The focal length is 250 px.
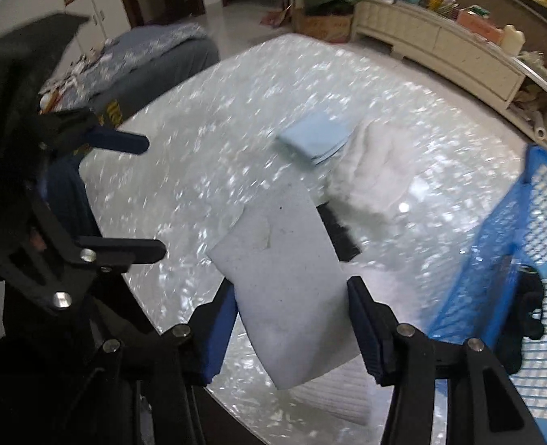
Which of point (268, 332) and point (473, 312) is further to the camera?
point (473, 312)

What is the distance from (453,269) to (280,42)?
1.906 ft

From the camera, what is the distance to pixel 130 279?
253 mm

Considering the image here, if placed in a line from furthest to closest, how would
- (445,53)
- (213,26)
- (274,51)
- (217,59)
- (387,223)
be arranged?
(213,26)
(445,53)
(217,59)
(274,51)
(387,223)

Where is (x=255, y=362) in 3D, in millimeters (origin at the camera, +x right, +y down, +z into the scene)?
(-19, 129, 205)

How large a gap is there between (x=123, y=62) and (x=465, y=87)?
173.2cm

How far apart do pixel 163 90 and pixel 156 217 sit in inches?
20.57

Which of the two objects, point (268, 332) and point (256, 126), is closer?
point (268, 332)

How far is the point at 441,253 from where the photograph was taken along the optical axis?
0.232 m

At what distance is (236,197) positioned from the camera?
289 millimetres

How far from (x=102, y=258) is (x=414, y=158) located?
1.060 feet

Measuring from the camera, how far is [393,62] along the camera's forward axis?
1.187m

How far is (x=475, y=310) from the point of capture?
191 mm

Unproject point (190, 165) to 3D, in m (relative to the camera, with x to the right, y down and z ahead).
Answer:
(-0.114, -0.077, 0.320)

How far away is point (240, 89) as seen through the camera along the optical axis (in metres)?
0.392

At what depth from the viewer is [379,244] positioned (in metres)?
0.246

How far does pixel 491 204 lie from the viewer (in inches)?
9.87

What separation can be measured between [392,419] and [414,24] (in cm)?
171.0

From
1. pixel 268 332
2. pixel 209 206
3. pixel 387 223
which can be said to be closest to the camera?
pixel 268 332

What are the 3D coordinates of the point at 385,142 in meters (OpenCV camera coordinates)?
(0.137, -0.099, 0.274)

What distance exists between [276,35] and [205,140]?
168.0cm

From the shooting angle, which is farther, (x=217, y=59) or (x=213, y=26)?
(x=213, y=26)

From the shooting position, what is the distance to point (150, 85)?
0.563m
